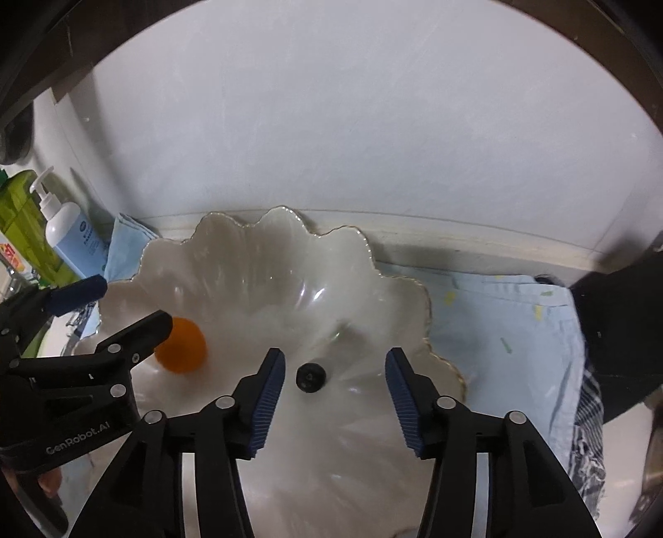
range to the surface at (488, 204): 18 cm
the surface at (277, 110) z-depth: 14 cm
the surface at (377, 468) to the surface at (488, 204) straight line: 21 cm
